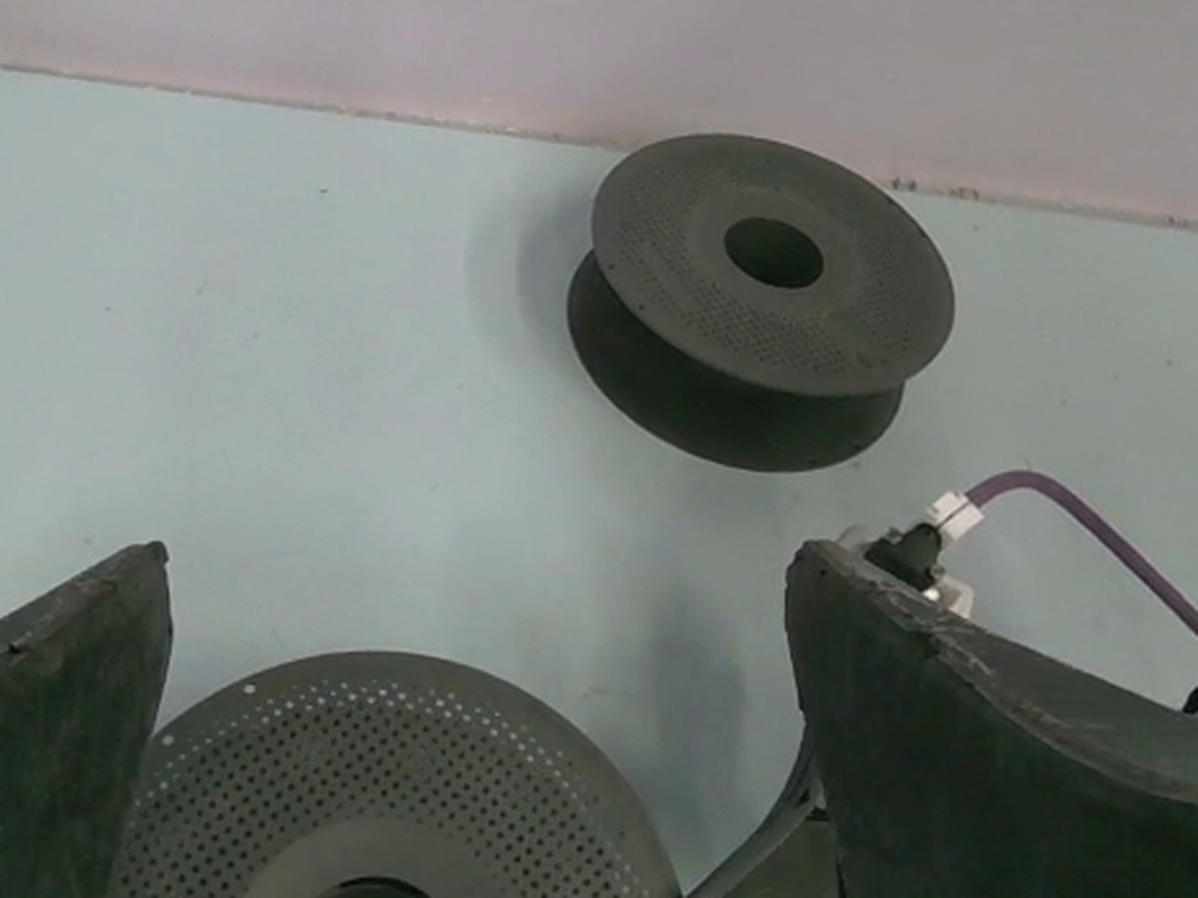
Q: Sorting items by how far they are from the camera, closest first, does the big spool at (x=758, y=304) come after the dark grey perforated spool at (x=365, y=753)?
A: Yes
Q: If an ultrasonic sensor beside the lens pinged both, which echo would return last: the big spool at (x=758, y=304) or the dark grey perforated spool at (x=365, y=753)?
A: The big spool
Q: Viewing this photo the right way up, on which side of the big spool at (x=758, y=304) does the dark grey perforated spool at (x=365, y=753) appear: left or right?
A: Left
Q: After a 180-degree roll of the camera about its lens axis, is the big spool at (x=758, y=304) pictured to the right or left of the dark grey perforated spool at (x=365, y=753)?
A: Left
